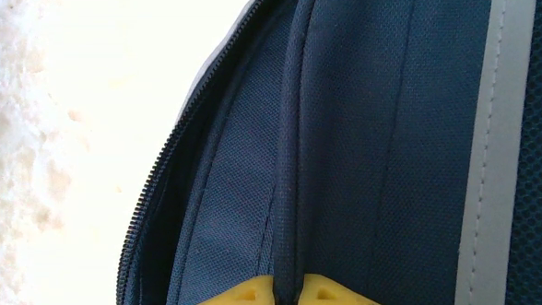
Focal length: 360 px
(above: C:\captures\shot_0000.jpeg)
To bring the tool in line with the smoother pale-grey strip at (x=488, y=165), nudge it right.
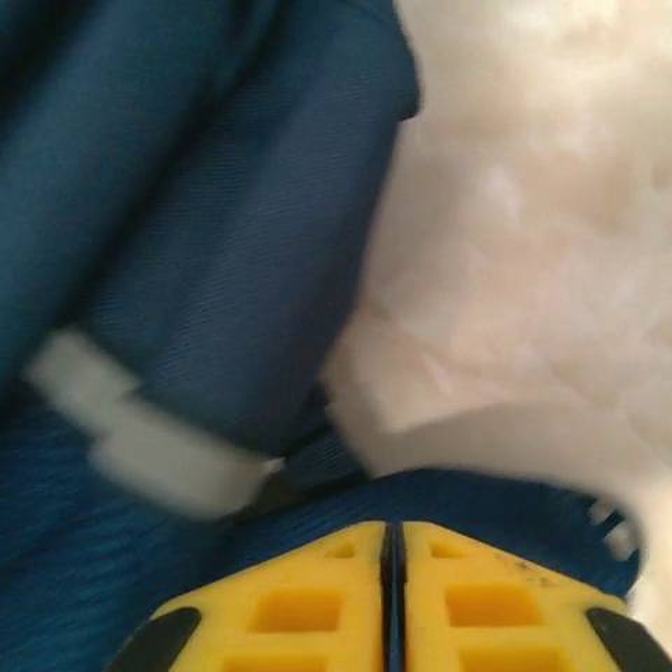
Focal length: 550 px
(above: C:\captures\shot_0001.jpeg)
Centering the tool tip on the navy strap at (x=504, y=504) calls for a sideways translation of 2.8 centimetres to the right.
